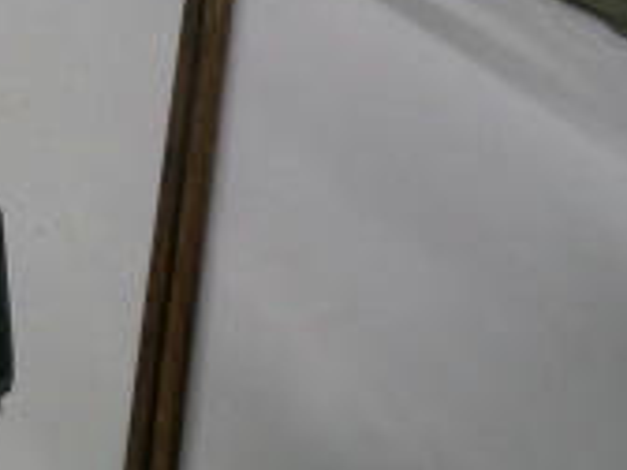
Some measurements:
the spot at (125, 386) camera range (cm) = 16.1
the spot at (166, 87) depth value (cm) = 20.3
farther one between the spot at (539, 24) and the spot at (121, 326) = spot at (539, 24)
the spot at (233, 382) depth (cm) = 15.9
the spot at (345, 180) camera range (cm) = 18.1
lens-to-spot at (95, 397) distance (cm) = 16.0
